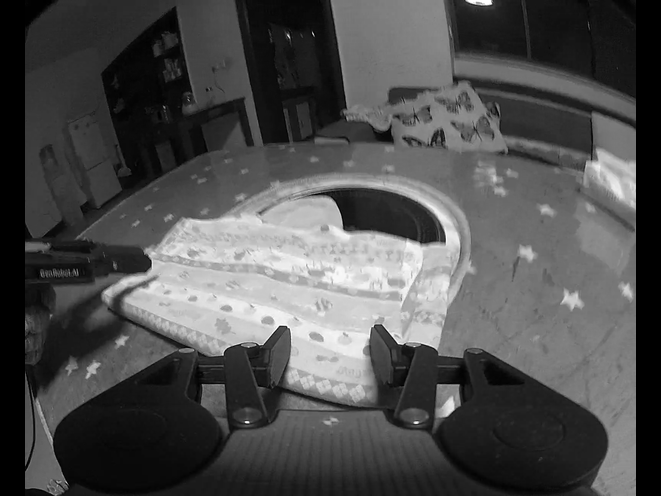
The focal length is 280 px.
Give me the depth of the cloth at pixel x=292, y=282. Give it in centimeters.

22.3

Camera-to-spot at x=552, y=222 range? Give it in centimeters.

26.5

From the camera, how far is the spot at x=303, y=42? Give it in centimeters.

316.3

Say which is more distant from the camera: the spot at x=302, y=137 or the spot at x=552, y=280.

spot at x=302, y=137

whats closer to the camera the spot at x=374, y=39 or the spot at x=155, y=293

spot at x=155, y=293

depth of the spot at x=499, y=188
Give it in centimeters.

34.3

